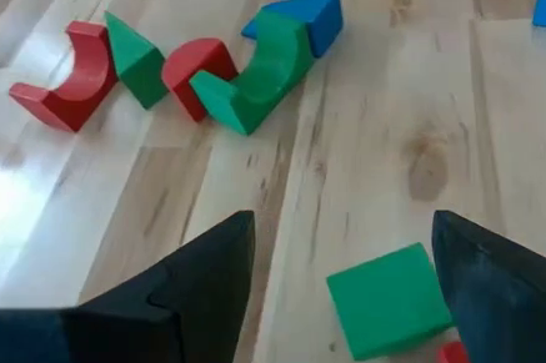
Cutting the print down the middle and keeping only the right piece, would you still have most of the green block near (392, 312)?
yes
Consider two statements: the green block near (392, 312) is to the right of the red block near (63, 106), and the green block near (392, 312) is to the left of the red block near (63, 106). Which statement holds, the first claim or the second claim?
the first claim
If the robot must leave behind whichever item appears nearer the bottom of the photo, which of the green block near (392, 312) or the red block near (63, 106) does it take?
the red block
If a left-to-right scan line sweeps across the photo, does it pass the gripper before or after the red block near (63, 106)?
after
